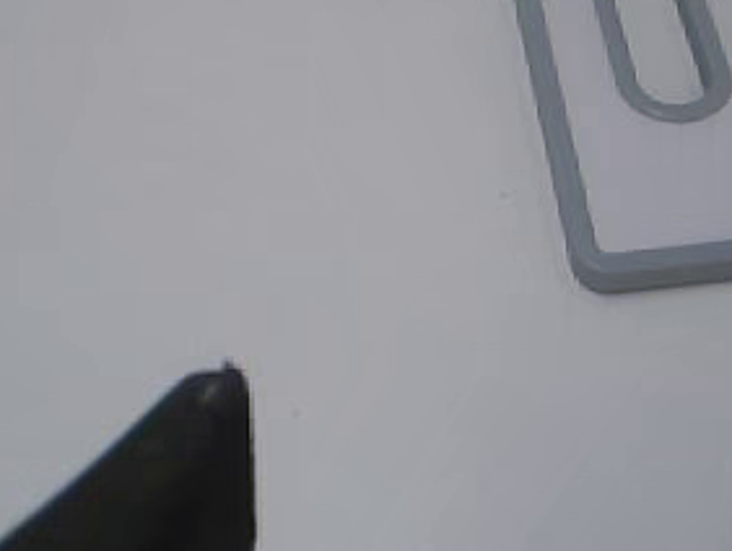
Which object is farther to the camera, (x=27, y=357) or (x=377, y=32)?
(x=377, y=32)

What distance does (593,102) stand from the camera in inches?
16.89

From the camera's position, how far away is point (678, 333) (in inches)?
15.13

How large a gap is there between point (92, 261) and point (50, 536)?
0.330 metres

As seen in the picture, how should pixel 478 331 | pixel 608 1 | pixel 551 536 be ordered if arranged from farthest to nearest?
1. pixel 608 1
2. pixel 478 331
3. pixel 551 536

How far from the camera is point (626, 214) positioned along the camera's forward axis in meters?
0.402

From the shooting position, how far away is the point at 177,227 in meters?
0.420

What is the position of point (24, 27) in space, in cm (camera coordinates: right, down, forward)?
(-12.5, -9.1, 47.5)

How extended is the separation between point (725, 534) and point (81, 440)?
18.2 centimetres

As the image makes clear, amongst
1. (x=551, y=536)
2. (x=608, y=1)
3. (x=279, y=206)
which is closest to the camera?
(x=551, y=536)

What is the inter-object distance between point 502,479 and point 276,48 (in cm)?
18.4

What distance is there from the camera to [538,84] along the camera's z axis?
0.435 metres

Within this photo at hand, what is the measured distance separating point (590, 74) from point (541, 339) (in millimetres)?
105

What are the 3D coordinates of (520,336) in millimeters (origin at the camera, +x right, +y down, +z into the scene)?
(47, 19, 388)

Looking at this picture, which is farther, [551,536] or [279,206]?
[279,206]

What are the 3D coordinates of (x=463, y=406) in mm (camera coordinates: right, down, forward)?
(29, 38, 377)

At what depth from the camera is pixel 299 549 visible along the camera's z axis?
35.8 centimetres

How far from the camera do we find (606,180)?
16.16 inches

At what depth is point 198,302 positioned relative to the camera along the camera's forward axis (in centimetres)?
40.4

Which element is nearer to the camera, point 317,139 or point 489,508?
point 489,508

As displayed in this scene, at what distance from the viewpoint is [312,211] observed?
0.419 metres

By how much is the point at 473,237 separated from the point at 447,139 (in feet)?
0.137

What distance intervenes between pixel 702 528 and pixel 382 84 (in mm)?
187
